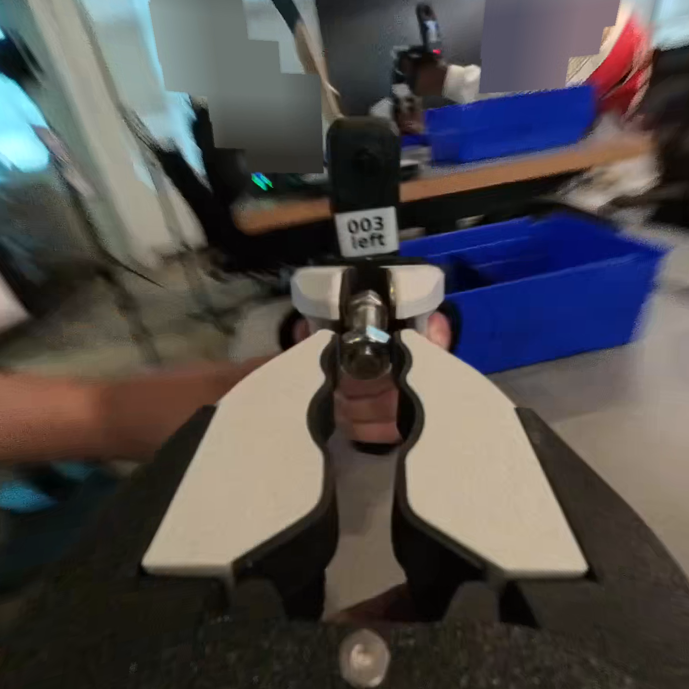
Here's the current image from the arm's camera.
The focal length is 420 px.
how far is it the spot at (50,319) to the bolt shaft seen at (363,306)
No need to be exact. Approximately 429 cm.
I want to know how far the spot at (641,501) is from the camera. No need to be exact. Approximately 27 cm.
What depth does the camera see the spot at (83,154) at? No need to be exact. Approximately 437 cm.
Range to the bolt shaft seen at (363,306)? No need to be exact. Approximately 15 cm.
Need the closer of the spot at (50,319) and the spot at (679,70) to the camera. The spot at (679,70).
